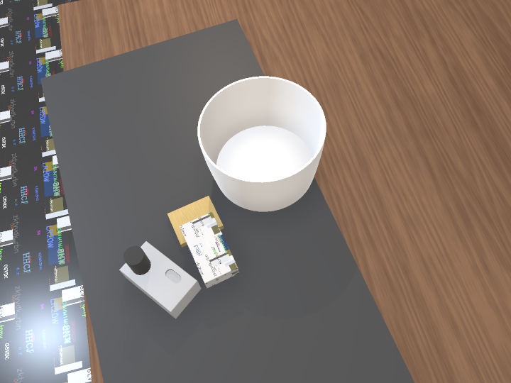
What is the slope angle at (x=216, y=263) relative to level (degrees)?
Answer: Around 8°
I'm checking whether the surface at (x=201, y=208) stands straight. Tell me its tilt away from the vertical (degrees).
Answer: Around 90°
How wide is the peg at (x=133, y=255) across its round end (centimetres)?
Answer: Around 2 cm
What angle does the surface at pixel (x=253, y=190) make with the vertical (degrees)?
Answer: Around 4°
